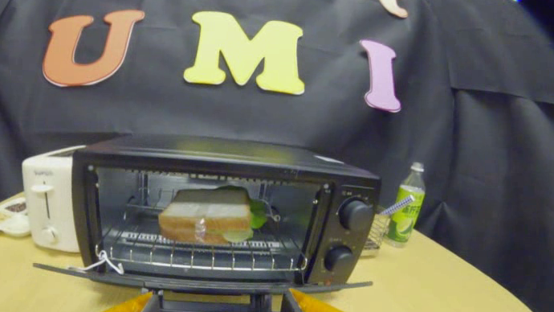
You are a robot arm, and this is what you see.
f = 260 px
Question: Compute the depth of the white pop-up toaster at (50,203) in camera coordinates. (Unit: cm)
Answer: Approx. 25.8 centimetres.

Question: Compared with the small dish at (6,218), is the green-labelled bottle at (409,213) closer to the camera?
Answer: No.

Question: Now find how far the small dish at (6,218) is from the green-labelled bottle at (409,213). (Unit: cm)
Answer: Approx. 82.1 centimetres.

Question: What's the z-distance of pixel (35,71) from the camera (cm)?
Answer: Approx. 49.4 centimetres.

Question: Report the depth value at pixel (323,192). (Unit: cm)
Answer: Approx. 27.4 centimetres.

